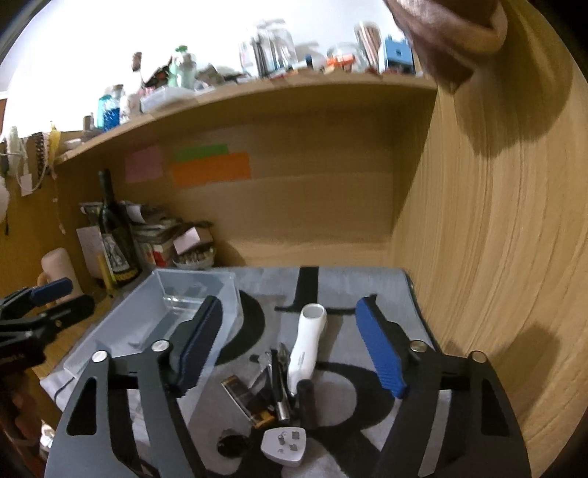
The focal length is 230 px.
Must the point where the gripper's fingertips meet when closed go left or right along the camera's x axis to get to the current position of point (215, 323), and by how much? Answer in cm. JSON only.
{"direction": "left", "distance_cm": 3.4}

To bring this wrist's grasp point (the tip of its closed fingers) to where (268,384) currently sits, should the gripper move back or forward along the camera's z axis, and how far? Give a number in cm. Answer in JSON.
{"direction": "forward", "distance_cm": 10.7}

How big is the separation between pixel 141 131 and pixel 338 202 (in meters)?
0.429

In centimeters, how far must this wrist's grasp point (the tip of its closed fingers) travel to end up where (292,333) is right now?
21.6

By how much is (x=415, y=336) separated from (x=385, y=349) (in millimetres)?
264

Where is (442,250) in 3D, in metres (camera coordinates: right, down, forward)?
(0.210, 0.008, 0.256)

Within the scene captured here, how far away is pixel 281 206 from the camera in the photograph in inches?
20.05

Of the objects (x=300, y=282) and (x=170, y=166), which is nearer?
(x=300, y=282)

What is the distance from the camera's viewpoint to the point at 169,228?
476 millimetres

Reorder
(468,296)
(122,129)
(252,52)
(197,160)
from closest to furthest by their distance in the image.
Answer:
(468,296) < (122,129) < (252,52) < (197,160)

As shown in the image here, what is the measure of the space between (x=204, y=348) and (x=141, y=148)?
0.618 meters

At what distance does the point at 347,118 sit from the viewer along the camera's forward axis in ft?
1.364

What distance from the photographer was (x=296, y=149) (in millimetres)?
458

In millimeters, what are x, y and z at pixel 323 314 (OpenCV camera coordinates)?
(51, 100, 310)

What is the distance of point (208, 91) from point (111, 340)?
14.75 inches

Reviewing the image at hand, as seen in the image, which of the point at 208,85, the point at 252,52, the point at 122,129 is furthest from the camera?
the point at 252,52

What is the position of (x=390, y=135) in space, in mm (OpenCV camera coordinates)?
(221, -233, 413)

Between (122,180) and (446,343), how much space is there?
0.826m

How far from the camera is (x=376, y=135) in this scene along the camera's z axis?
419mm

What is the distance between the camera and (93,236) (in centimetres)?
42.4

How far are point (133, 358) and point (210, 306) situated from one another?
4.3cm

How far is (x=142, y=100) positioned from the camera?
22.7cm

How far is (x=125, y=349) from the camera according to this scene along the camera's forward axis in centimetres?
26.2

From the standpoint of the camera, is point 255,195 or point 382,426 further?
point 255,195

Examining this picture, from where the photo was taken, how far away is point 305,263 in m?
0.551

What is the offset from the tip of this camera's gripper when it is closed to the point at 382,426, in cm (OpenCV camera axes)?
(9.6, 15.1, 3.3)

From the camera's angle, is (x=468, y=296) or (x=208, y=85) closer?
(x=468, y=296)
